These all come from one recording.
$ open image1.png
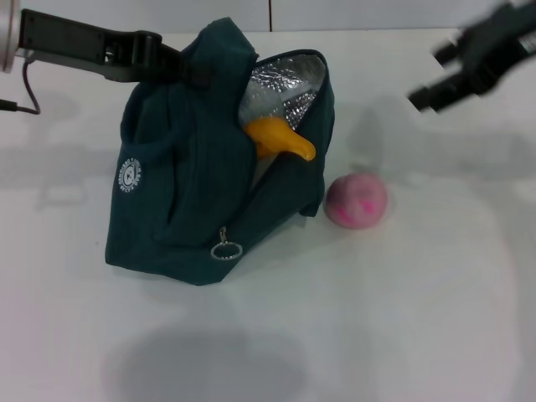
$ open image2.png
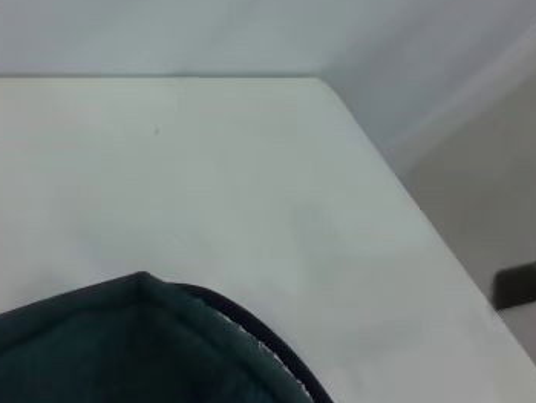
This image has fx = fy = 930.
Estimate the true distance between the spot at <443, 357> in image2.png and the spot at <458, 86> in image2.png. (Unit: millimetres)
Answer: 591 mm.
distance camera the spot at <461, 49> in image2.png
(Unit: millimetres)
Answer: 1099 mm.
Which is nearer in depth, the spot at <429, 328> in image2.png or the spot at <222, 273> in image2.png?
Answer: The spot at <222, 273> in image2.png.
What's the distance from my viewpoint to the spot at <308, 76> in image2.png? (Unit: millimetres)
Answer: 876 mm.
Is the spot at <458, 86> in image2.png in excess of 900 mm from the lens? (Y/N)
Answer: Y.
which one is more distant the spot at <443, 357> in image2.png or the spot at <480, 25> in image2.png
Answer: The spot at <480, 25> in image2.png.
